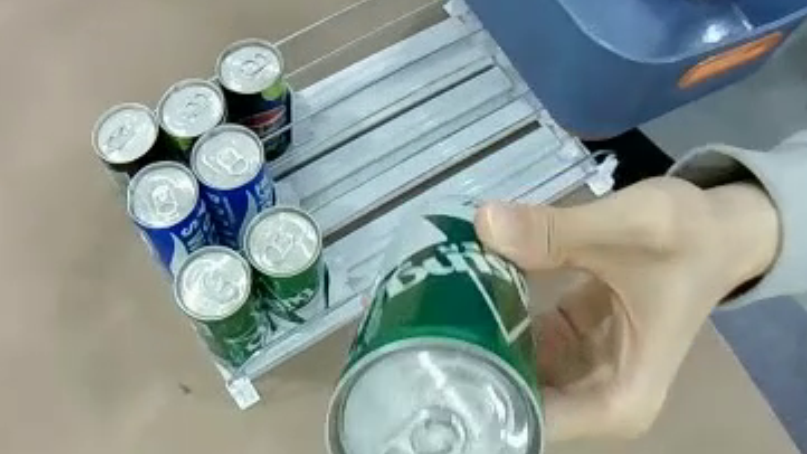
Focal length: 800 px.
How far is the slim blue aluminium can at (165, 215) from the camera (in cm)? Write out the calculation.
True size ≈ 4.8 cm
Endpoints: (141, 231), (200, 194)
Apparent size = sqrt((200 - 141)^2 + (231 - 194)^2) = 70 px
Distance from the camera = focal length * true size / apparent size = 800 * 4.8 / 70 = 54.9 cm
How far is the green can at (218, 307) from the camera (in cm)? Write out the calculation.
True size ≈ 4.5 cm
Endpoints: (195, 325), (251, 284)
Apparent size = sqrt((251 - 195)^2 + (325 - 284)^2) = 69 px
Distance from the camera = focal length * true size / apparent size = 800 * 4.5 / 69 = 52.2 cm
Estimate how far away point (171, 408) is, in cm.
63.6
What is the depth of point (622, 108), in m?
0.445
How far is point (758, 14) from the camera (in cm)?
49.6
